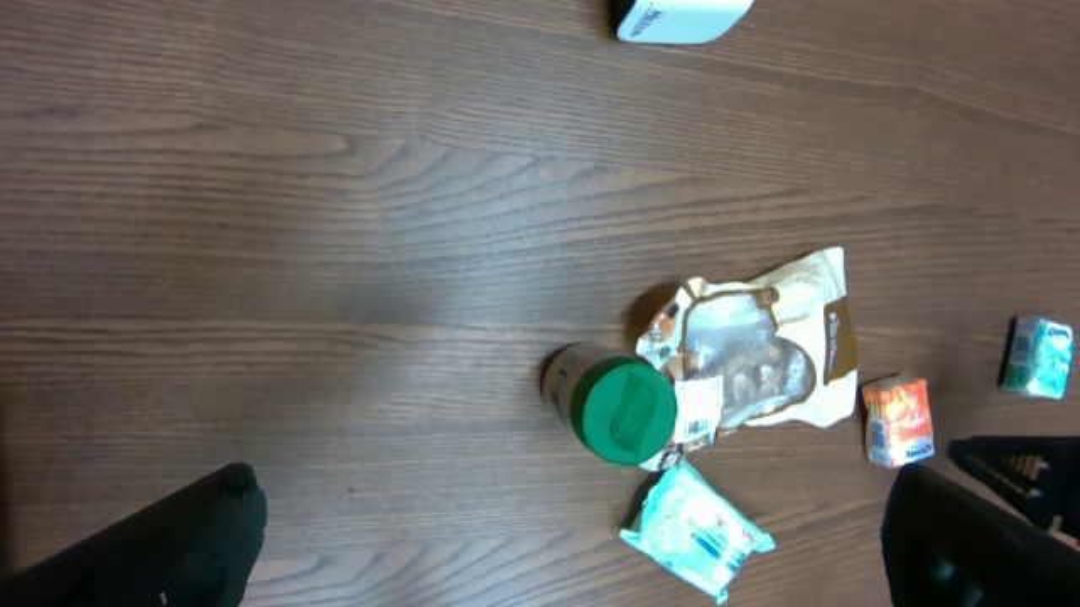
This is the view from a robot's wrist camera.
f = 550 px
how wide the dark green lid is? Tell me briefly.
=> Close to 66 mm.
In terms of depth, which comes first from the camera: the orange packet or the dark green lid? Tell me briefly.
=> I'd say the dark green lid.
